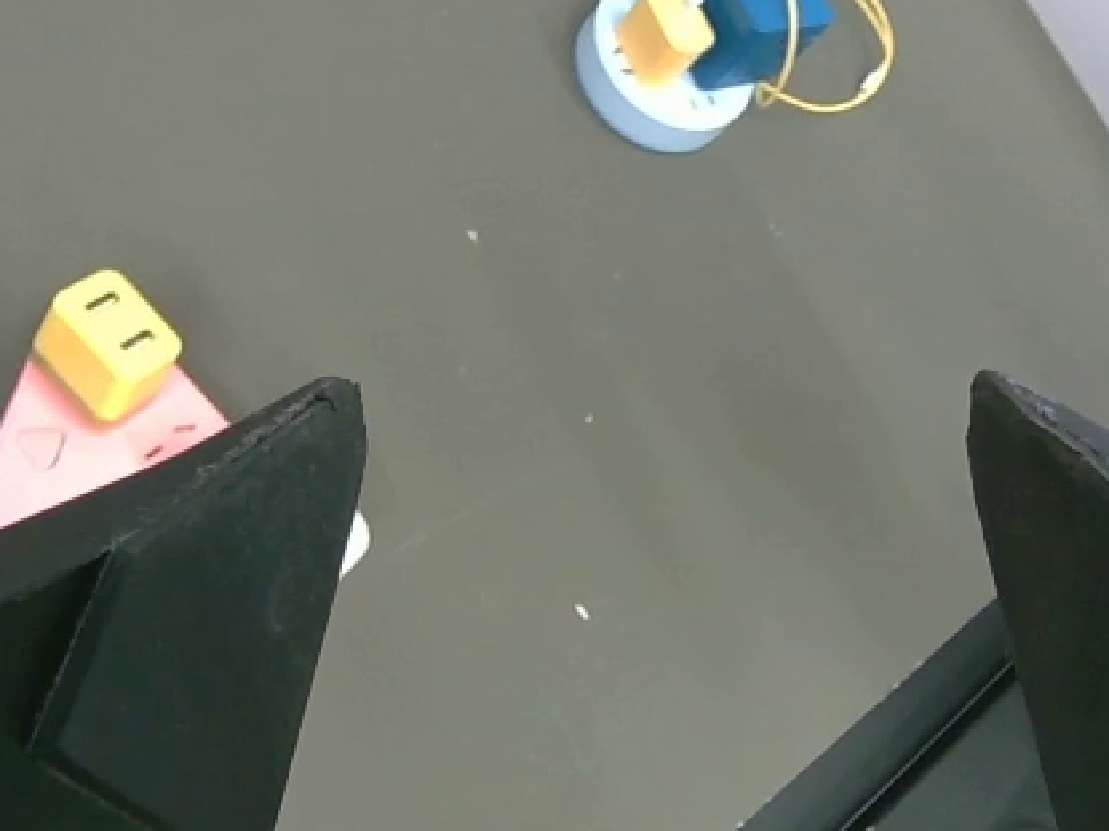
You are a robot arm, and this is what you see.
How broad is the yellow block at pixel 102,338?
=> Roughly 1.8 inches
